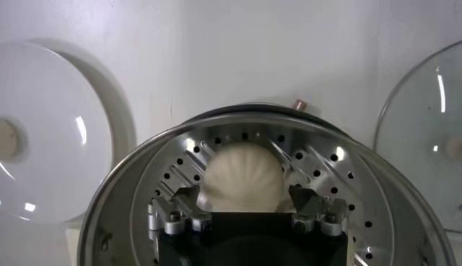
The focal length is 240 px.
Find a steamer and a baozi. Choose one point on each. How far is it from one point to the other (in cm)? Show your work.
Steamer: at (346, 188), depth ≈ 23.5 cm
Baozi: at (242, 178), depth ≈ 23.1 cm
Difference in the image plane ≈ 10.4 cm
Depth difference = 23.5 - 23.1 = 0.4 cm
Distance = sqrt(difference in the image plane^2 + depth difference^2) = sqrt(10.4^2 + 0.4^2) = 10.4 cm
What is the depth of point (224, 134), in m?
0.239
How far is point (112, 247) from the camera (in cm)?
24.2
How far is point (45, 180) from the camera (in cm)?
44.6
